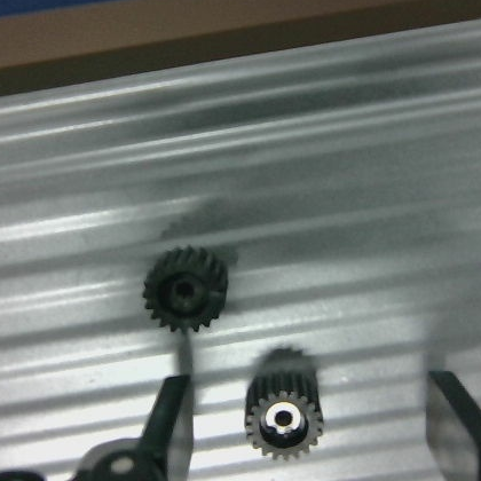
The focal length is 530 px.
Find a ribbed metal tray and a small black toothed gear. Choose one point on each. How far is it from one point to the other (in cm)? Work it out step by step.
Ribbed metal tray: at (415, 191), depth ≈ 14.4 cm
Small black toothed gear: at (186, 286), depth ≈ 13.8 cm
Gap in the image plane ≈ 6.6 cm
Depth gap = 14.4 − 13.8 = 0.6 cm
Distance = √(gap in the image plane² + depth gap²) = √(6.6² + 0.6²) = 6.6 cm
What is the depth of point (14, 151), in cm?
13.9
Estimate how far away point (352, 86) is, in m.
0.139
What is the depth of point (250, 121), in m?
0.140
